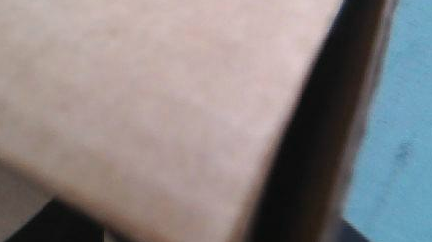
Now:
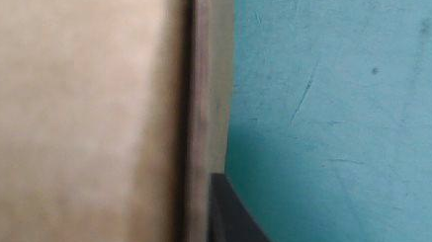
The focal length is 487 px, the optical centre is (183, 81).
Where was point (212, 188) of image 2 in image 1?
on the gripper
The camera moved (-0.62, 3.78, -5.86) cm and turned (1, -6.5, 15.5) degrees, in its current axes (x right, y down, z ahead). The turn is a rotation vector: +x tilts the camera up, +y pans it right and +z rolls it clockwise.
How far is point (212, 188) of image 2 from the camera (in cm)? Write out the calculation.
Match in image 1: it moves with the camera, so can't triangulate
Depth ≈ 10.9 cm
